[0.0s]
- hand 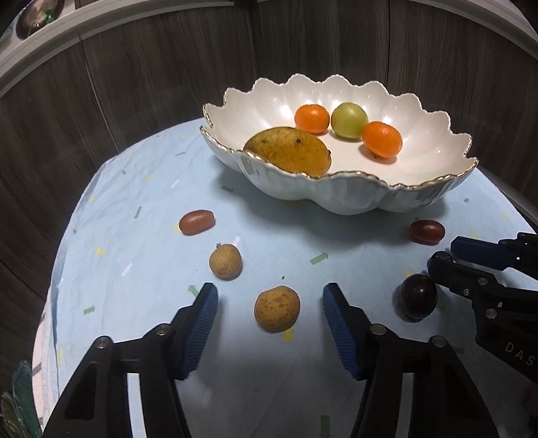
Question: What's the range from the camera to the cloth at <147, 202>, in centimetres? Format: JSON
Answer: {"answer_cm": 21.3}

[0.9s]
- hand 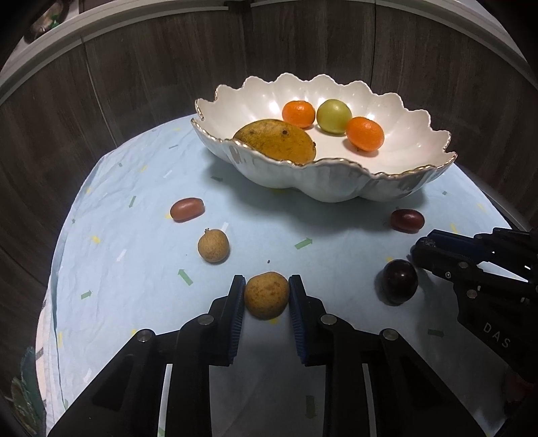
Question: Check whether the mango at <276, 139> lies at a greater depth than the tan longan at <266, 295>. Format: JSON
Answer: {"answer": true}

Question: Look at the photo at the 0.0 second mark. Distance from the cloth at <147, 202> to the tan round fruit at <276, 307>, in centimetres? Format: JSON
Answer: {"answer_cm": 18.2}

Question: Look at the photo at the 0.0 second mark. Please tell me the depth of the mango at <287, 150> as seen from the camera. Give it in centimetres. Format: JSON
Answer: {"answer_cm": 16.5}

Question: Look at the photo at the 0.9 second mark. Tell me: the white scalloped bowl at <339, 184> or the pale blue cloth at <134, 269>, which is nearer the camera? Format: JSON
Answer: {"answer": "white scalloped bowl"}

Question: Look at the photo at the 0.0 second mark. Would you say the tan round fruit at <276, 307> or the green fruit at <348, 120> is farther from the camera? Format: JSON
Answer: {"answer": "green fruit"}

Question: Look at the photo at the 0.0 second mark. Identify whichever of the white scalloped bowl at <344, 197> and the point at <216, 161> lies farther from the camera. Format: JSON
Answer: {"answer": "point at <216, 161>"}

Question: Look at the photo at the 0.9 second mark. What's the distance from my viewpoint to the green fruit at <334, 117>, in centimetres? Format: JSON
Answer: {"answer_cm": 21.9}

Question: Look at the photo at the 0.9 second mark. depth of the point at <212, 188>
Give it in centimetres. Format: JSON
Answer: {"answer_cm": 19.6}

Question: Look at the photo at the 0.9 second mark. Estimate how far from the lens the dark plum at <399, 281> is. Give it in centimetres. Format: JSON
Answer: {"answer_cm": 10.4}

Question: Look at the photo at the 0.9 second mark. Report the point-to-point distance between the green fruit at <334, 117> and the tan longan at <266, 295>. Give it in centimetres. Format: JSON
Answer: {"answer_cm": 22.3}

